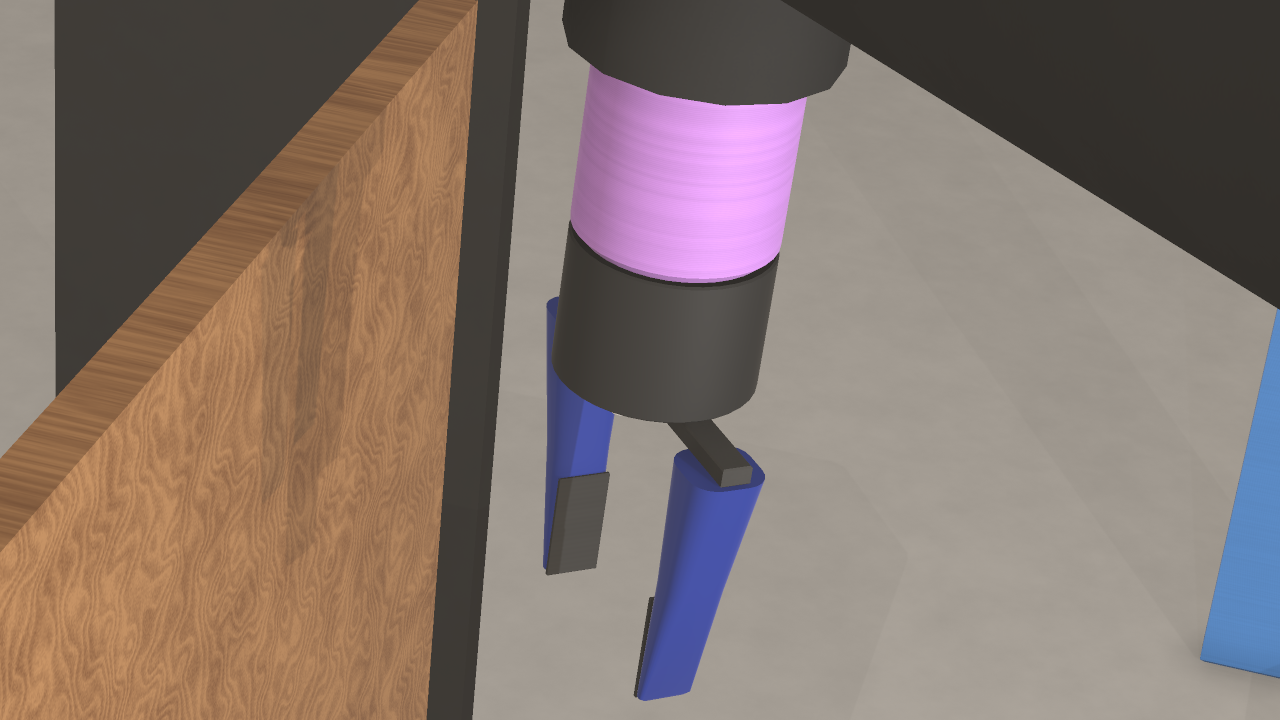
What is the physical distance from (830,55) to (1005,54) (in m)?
0.317

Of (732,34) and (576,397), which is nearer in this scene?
(732,34)

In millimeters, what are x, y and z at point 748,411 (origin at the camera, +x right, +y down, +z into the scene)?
(107, 51, 3000)

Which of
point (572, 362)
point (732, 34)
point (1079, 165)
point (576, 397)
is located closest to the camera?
point (1079, 165)

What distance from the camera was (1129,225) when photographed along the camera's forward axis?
11.311 ft

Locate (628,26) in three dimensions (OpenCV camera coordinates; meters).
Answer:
(-0.003, -0.087, 0.792)

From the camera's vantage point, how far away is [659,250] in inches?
32.55

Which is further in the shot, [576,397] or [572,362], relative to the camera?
[576,397]

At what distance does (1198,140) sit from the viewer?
0.414 meters

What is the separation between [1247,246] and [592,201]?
435 mm

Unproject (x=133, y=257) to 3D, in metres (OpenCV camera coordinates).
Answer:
(-0.375, -0.076, 2.243)

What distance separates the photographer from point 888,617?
2.704 metres

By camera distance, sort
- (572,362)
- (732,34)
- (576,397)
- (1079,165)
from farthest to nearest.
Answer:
(576,397) > (572,362) > (732,34) > (1079,165)

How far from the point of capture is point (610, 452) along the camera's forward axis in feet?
9.539

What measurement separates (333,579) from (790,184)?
0.332m

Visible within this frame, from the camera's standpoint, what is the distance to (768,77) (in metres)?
0.795

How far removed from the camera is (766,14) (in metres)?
0.785

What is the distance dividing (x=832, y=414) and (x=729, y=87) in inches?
87.72

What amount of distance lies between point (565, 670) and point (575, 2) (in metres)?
1.817

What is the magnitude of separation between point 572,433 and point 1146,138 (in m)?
0.500

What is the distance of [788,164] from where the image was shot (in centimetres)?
83.2

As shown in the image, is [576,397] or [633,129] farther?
[576,397]

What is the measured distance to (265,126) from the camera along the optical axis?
216.2 cm
